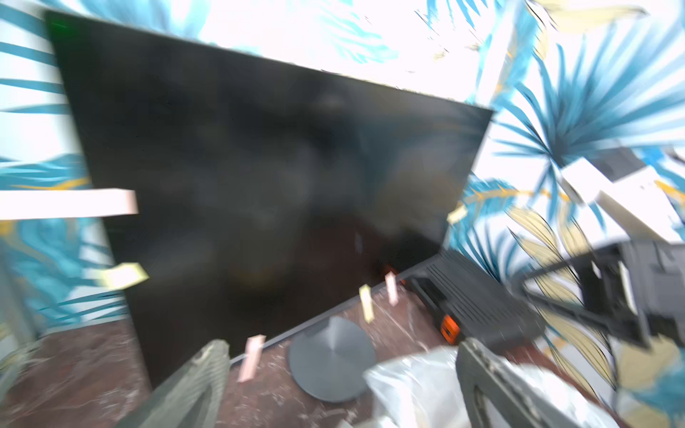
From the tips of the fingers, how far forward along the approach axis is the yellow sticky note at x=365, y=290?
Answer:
~292 mm
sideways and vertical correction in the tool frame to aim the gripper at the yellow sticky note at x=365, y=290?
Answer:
right 46 mm, down 250 mm
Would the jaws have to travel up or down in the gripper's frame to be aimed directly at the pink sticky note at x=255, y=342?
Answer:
down
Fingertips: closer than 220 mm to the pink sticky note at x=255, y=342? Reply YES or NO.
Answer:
NO
